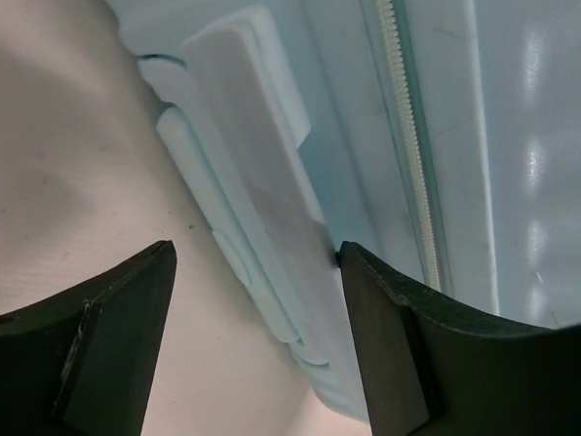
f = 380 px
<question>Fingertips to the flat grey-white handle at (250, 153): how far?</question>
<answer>1.5in, roughly.</answer>
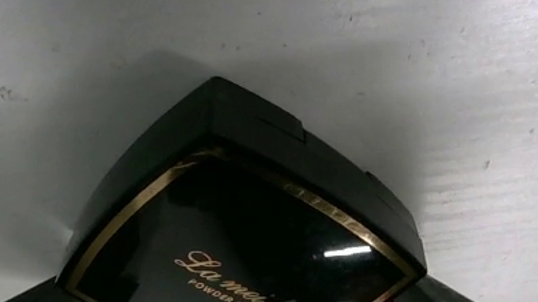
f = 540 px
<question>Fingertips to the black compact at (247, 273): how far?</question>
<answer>1.2in, roughly.</answer>
